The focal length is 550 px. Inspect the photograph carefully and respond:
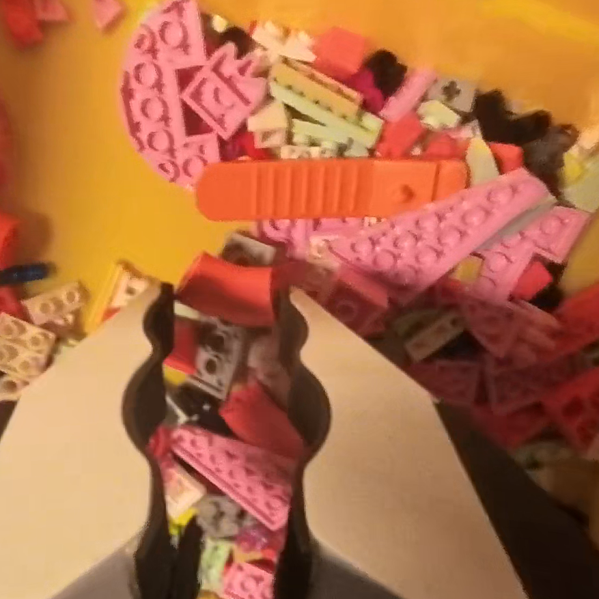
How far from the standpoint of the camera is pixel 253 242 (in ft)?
0.521

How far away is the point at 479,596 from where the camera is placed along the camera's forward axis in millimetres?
65

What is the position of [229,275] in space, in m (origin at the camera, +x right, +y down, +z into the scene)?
(-0.019, -0.006, 0.143)

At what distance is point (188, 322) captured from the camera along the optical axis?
162mm

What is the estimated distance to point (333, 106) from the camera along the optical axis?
152mm

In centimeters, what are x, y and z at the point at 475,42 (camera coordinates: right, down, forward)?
(3.8, -5.7, 13.6)

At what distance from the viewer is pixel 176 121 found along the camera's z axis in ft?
0.488

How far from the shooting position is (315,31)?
5.74 inches

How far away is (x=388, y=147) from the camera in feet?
0.521

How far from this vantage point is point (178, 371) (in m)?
0.166

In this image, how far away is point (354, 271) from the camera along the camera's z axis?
163mm
